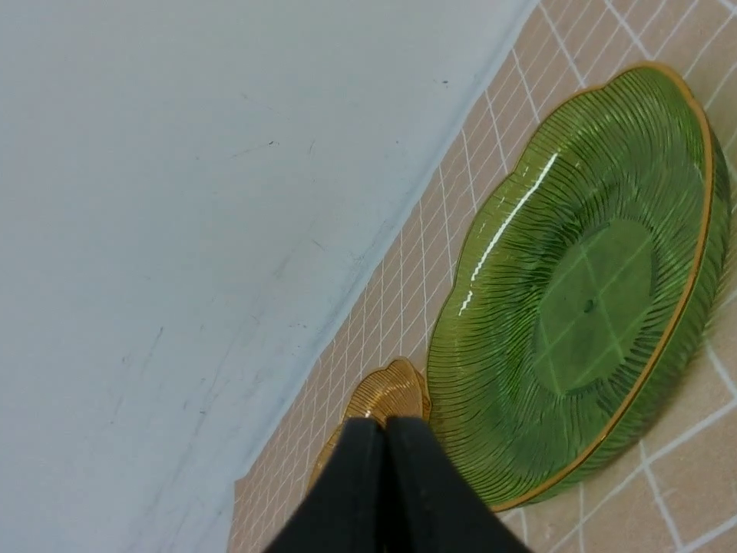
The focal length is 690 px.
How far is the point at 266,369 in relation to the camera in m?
1.03

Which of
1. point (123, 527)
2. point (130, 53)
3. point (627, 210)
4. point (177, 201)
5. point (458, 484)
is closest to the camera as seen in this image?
point (458, 484)

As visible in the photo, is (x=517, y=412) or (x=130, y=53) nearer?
(x=517, y=412)

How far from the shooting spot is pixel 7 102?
78.1 centimetres

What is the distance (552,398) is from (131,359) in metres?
0.75

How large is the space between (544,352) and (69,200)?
25.65 inches

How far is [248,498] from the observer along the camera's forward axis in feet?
3.47

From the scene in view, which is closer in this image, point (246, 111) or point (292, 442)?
point (246, 111)

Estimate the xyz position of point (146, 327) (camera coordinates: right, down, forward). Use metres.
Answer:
(-0.313, 0.072, 0.977)

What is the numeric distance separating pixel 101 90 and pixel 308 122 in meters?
0.23

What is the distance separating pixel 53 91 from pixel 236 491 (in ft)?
2.28

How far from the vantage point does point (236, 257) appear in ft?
3.00

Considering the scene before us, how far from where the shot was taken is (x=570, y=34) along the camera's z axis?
593mm

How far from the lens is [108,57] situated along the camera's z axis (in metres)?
0.76

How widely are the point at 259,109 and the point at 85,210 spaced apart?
260mm

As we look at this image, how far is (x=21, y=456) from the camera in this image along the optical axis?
1.11 metres

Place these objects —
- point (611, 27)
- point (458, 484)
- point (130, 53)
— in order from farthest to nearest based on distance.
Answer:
point (130, 53), point (611, 27), point (458, 484)

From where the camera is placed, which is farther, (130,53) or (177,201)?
(177,201)

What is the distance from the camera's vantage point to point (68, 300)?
940 mm

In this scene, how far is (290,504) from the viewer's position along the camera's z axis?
0.83 m

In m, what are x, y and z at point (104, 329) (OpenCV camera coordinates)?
(-0.370, 0.075, 0.973)

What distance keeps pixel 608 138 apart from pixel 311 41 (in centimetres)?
41.5

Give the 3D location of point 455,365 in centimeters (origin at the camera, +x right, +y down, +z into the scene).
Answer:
(6.2, 6.3, 49.2)
